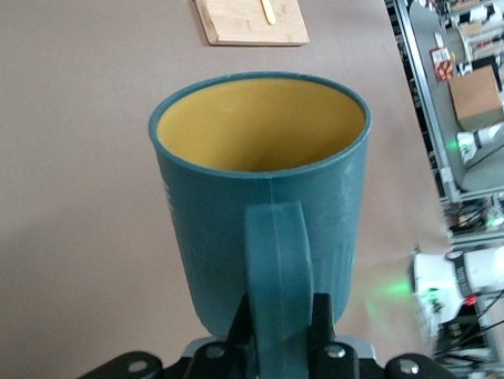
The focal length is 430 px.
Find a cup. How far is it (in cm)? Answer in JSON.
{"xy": [260, 150], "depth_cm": 20.6}
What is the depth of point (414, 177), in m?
1.525
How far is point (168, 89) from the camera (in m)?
0.494
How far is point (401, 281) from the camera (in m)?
1.120
